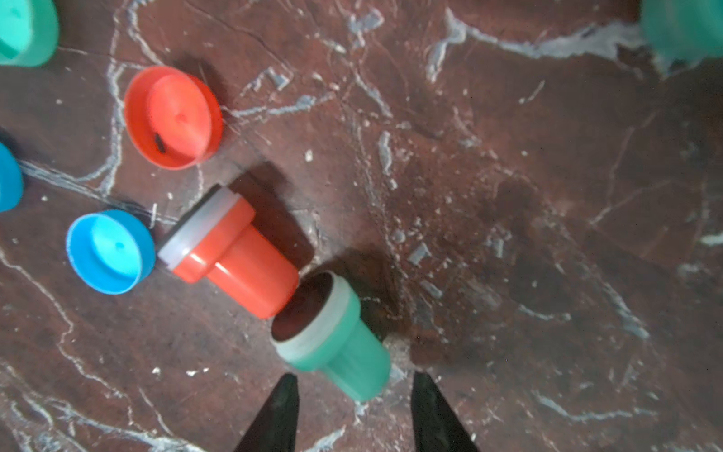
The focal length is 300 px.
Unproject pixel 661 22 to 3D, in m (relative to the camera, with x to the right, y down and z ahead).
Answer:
(0.069, -0.044, 0.070)

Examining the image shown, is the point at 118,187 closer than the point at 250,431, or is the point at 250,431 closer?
the point at 250,431

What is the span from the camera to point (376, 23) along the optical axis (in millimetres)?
80

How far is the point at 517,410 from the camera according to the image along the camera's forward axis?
110 mm

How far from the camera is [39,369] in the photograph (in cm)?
12.8

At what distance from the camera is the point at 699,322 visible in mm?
95

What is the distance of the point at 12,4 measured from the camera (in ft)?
0.278

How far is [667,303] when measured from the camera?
0.309 feet

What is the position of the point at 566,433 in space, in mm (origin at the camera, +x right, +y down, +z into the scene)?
(71, 67, 111)

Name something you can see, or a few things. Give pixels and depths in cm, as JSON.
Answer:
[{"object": "green cap", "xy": [2, 9], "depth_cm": 8.5}, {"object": "red cap", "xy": [173, 116], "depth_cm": 8.9}, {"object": "red stamp", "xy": [232, 254], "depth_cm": 8.0}, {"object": "green stamp", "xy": [335, 338], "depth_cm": 8.2}]

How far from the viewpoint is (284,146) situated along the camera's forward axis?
91mm

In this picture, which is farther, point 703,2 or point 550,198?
point 550,198

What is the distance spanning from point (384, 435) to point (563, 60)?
0.129m

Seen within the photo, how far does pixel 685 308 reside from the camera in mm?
94

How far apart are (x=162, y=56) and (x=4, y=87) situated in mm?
58

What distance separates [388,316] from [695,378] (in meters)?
0.097

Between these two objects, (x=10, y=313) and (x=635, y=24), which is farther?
(x=10, y=313)

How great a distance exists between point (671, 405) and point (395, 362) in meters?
0.089
